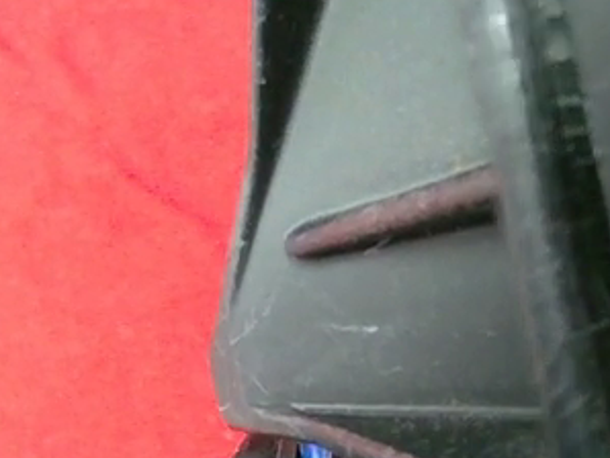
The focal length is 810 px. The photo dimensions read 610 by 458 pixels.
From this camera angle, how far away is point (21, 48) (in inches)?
11.29

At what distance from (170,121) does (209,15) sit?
0.120 feet

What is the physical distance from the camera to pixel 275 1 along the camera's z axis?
0.086 m

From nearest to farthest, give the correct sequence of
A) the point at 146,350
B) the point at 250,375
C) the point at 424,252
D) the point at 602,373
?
1. the point at 602,373
2. the point at 424,252
3. the point at 250,375
4. the point at 146,350

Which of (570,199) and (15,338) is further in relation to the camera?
(15,338)

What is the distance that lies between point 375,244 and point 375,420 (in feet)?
0.058

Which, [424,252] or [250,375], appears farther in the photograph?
[250,375]

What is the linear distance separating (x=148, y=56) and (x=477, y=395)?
0.229 m

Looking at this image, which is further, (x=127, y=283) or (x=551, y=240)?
(x=127, y=283)

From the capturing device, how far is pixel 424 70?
7.1cm

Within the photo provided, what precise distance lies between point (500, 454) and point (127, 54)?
0.779ft

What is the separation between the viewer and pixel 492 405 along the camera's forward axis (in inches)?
2.55

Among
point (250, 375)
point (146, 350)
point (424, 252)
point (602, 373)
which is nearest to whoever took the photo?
point (602, 373)

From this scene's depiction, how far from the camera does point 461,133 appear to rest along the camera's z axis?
0.221 ft

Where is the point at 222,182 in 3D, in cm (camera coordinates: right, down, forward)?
(-2.6, -1.4, 26.0)

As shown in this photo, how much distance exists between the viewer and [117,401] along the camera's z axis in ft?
0.835

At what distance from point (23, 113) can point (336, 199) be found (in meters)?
0.223

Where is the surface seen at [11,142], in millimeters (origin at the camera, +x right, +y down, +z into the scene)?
(-98, -28, 281)

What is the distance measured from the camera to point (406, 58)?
0.242ft

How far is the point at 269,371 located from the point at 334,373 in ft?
0.053

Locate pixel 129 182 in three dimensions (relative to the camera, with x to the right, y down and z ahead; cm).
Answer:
(-5.6, -1.4, 26.8)

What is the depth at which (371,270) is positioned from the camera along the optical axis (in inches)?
3.20

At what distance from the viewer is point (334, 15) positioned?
3.29 inches
